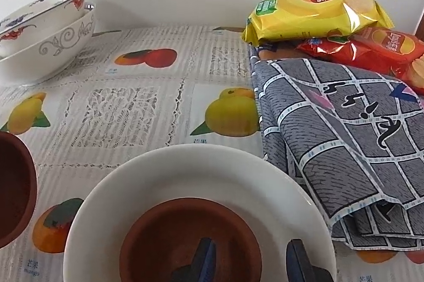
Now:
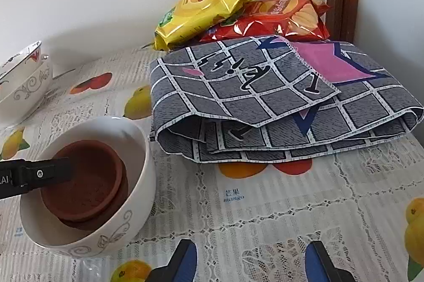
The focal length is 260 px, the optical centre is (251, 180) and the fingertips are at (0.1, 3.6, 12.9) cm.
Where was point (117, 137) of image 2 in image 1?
[258, 194]
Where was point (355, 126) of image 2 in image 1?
out of view
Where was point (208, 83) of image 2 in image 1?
[345, 126]
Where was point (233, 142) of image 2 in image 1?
[384, 224]
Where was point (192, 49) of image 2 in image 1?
[312, 65]
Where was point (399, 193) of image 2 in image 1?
out of view
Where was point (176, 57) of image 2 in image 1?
[296, 69]
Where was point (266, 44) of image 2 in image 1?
[398, 93]
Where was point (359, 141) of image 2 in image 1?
out of view
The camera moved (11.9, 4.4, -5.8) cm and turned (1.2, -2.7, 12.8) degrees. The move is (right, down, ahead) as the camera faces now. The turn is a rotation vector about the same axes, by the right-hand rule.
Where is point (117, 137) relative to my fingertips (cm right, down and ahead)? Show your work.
In image 1: (258, 194)
Lens distortion: too large to triangulate
Depth by eye: about 19.7 cm
Right of the camera: about -11.3 cm
Down from the camera: about -3.7 cm
Offset = (right, down, depth) - fingertips = (-11.3, -3.7, 19.7) - (0.1, 3.6, 12.9) = (-11.4, -7.3, 6.8) cm
Would the fingertips close on that exact spot? no
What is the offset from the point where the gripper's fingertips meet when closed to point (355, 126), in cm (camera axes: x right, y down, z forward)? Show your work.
In image 1: out of view, so can't triangulate
Depth by eye: about 21.4 cm
Right of the camera: about 9.3 cm
Down from the camera: about -4.8 cm
Offset = (right, down, depth) - fingertips = (9.3, -4.8, 21.4) - (0.1, 3.6, 12.9) = (9.2, -8.4, 8.5) cm
Would the fingertips close on that exact spot? no
